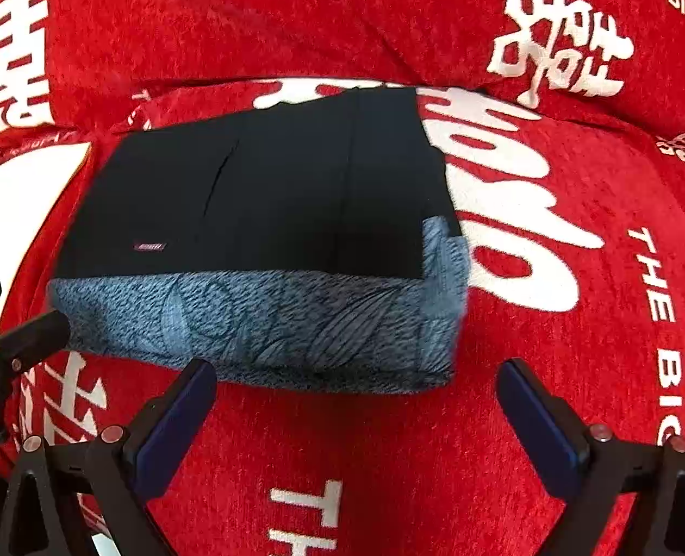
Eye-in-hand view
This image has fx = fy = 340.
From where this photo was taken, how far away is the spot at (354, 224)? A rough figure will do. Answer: 16cm
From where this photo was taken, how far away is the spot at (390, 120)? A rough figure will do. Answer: 20cm
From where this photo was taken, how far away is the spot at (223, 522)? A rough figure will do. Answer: 15cm
